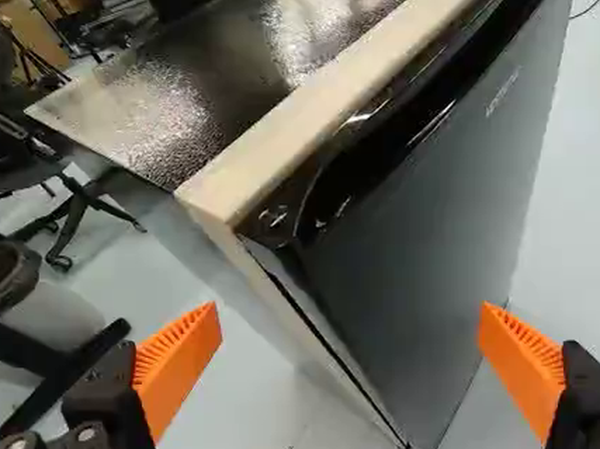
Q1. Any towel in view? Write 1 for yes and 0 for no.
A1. 0

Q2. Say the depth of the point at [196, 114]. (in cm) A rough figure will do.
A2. 26 centimeters.

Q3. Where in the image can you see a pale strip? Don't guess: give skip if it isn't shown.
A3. [353, 75]

